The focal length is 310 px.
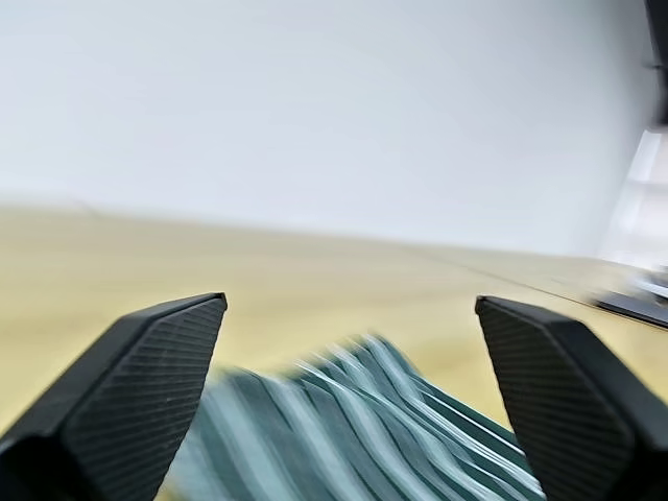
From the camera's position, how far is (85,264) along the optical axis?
0.39 meters

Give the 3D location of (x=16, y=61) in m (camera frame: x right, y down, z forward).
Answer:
(-0.495, -0.319, 0.463)

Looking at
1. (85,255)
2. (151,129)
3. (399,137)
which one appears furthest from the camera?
(399,137)

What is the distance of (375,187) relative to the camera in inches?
35.90

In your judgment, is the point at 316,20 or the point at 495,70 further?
the point at 495,70

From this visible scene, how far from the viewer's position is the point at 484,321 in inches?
3.69

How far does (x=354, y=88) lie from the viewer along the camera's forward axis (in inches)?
30.83

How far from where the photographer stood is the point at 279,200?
798 millimetres

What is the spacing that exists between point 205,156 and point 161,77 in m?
0.15

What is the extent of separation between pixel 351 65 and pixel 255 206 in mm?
410

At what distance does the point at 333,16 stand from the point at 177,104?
0.39m

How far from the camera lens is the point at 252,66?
25.91 inches

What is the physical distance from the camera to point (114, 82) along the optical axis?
0.55m

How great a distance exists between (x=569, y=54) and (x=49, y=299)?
151.6cm

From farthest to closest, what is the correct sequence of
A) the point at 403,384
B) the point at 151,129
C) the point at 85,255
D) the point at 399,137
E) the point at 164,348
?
the point at 399,137 → the point at 151,129 → the point at 85,255 → the point at 403,384 → the point at 164,348

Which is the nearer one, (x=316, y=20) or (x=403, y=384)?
(x=403, y=384)

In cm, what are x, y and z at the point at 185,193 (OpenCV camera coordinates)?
(-33.4, -16.3, 67.7)

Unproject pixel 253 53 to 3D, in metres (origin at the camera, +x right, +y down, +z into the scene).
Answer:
(-0.181, -0.444, 0.650)

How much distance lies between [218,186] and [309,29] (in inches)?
15.43

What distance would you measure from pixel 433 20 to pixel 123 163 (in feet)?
2.65

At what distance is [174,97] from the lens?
60.3 cm

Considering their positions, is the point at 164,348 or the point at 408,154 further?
the point at 408,154

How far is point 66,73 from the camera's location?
19.84 inches
